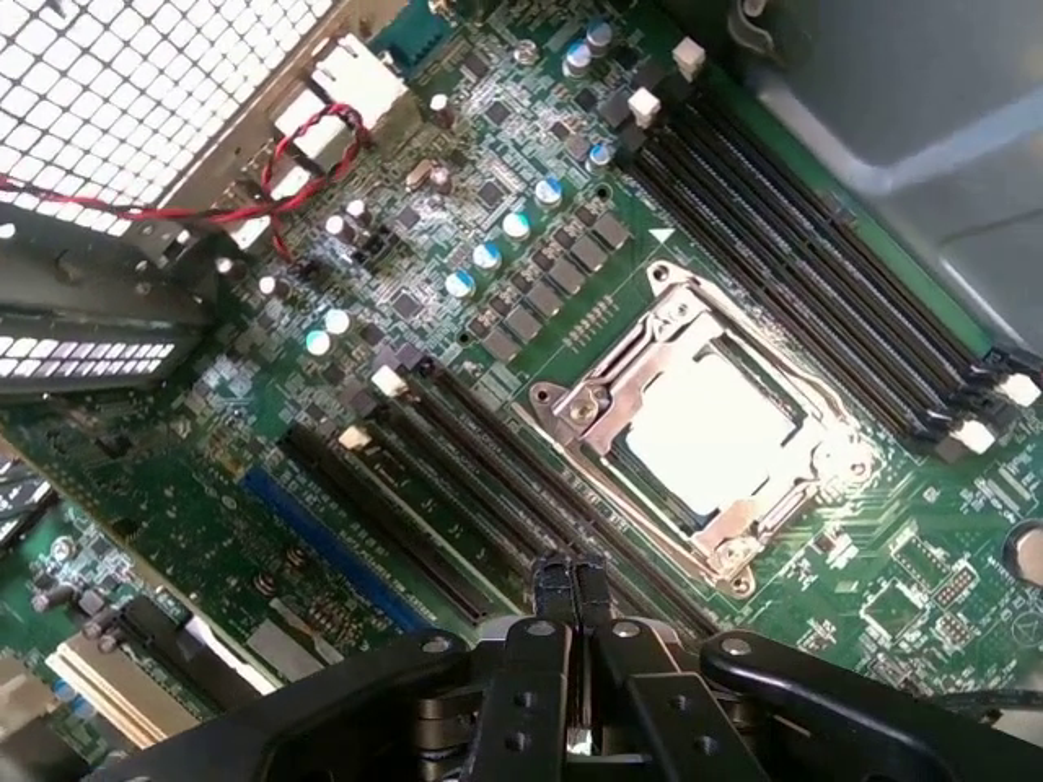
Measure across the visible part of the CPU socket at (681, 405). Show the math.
Real span ≈ 8.3 cm
Endpoints: (618, 342), (792, 516)
Span in pixels = sqrt((792 - 618)^2 + (516 - 342)^2) = 246 px
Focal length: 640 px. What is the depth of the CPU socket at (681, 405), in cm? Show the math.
Distance from the camera = focal length * real span / span in pixels = 640 * 8.3 / 246 = 21.6 cm
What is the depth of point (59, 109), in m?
0.129
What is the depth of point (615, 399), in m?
0.211
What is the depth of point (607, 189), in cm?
21.4
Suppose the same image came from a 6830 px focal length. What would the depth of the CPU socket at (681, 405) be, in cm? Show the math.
Distance from the camera = focal length * real span / span in pixels = 6830 * 8.3 / 246 = 230.4 cm
